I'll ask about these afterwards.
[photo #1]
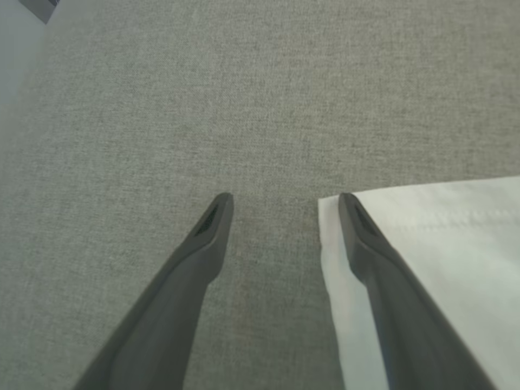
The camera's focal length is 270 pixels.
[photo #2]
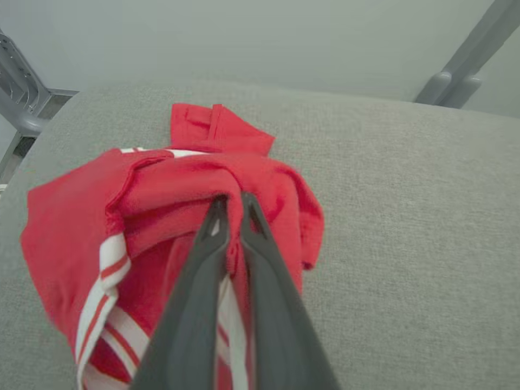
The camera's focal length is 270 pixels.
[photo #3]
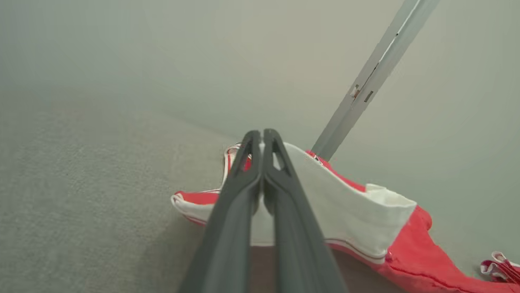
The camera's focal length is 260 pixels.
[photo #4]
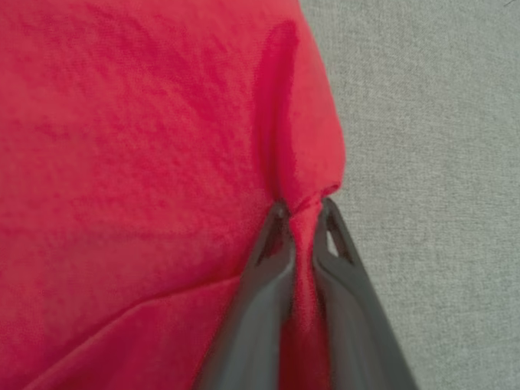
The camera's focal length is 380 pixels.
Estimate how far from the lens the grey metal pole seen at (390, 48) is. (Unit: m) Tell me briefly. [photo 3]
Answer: Approximately 0.652 m.
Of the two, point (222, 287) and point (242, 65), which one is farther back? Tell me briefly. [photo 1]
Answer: Point (242, 65), I'd say.
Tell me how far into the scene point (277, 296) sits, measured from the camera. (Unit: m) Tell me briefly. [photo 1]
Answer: Roughly 0.108 m.
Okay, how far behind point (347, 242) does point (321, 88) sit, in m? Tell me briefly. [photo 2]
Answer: It's 0.404 m deeper.
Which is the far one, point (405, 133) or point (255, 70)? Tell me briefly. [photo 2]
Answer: Point (255, 70) is deeper.
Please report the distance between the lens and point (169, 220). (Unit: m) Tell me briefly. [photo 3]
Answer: Somewhere near 0.261 m.
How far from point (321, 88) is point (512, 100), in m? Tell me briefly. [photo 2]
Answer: 0.425 m or so.
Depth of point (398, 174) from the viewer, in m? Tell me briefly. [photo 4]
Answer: Roughly 0.163 m from the viewpoint.
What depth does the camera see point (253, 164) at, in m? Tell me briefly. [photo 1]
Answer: About 0.123 m.
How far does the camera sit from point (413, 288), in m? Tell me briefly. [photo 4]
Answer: The depth is 0.155 m.
